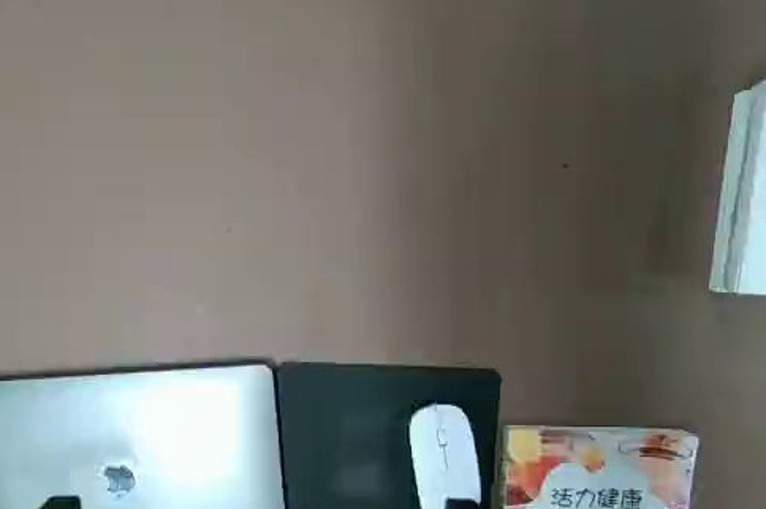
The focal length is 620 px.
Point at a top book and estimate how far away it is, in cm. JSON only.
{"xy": [760, 223], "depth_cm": 49.5}
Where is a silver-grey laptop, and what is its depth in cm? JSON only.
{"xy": [168, 452], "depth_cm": 57.7}
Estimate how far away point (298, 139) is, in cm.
53.7
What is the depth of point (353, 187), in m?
0.542
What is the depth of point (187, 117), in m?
0.537
